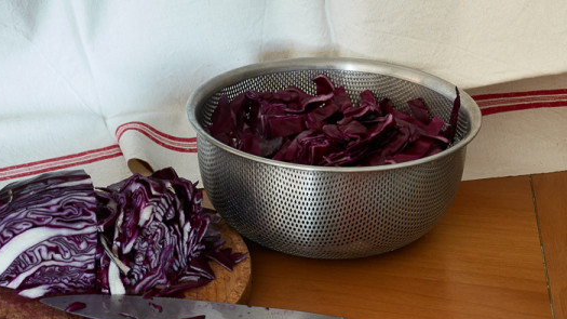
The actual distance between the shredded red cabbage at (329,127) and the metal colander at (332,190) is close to 7 cm.
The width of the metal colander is 19 cm.
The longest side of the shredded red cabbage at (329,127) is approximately 18 cm.
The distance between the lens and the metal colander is 79 cm.
